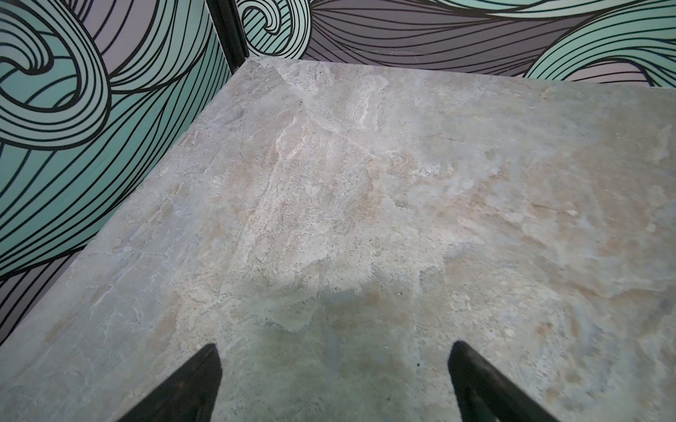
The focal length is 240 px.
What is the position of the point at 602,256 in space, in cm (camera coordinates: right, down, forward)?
(20.2, 2.7, 17.7)

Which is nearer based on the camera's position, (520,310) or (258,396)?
(258,396)

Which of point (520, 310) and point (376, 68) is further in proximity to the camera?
point (376, 68)

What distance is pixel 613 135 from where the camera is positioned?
0.25 metres

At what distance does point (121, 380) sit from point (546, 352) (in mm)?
260

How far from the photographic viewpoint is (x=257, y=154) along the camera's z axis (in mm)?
251

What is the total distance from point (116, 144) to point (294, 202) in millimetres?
215

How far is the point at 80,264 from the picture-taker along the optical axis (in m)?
0.19

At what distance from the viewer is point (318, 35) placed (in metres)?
0.37

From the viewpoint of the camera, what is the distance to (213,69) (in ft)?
1.23

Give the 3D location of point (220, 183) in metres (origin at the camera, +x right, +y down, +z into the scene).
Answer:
(-0.110, -0.031, 0.232)

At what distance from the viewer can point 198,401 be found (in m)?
0.08

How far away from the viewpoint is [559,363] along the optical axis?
14.1 cm

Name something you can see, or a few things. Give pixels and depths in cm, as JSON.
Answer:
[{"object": "bare stone-patterned bench", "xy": [366, 182], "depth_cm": 22.4}]

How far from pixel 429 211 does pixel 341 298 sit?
0.10m

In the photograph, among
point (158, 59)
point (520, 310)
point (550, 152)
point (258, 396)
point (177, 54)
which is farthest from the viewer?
point (177, 54)

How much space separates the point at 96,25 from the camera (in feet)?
0.74

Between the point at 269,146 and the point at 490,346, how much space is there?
24.8 cm
